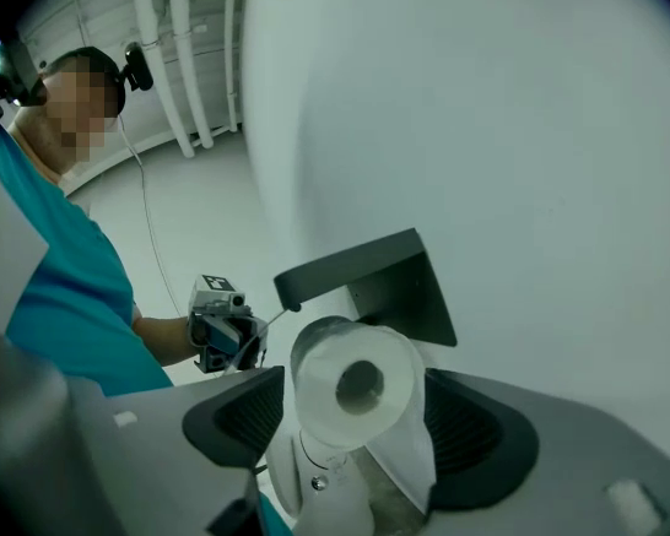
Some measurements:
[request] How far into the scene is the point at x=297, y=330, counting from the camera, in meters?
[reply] Its depth is about 1.156 m.
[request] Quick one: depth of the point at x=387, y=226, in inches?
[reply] It's roughly 6.3 in from the lens.
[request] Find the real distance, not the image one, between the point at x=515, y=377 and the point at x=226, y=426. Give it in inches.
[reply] Around 6.1 in, point to point.
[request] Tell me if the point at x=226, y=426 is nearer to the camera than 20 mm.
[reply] no
